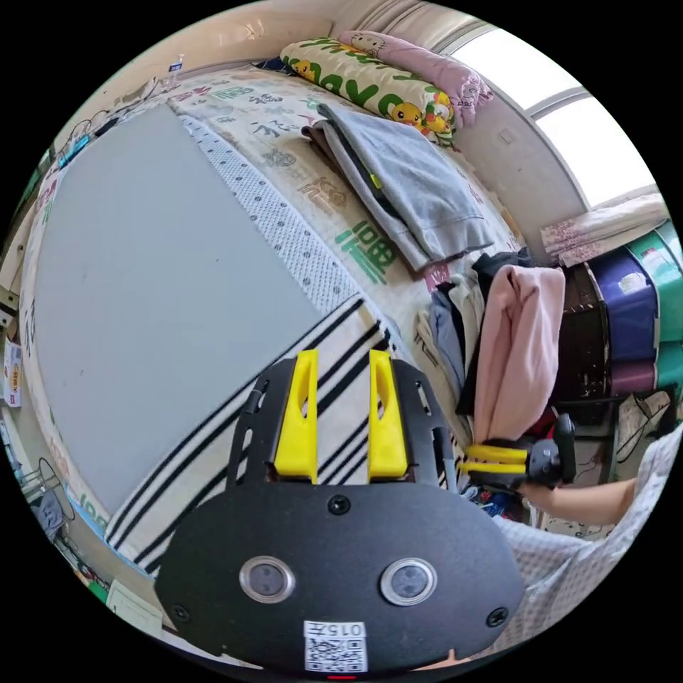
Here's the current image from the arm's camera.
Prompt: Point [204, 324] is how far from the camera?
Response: I'd estimate 17.9 cm.

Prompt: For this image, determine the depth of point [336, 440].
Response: That's 21.6 cm.

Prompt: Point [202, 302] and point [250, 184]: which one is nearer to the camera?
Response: Point [202, 302] is closer to the camera.

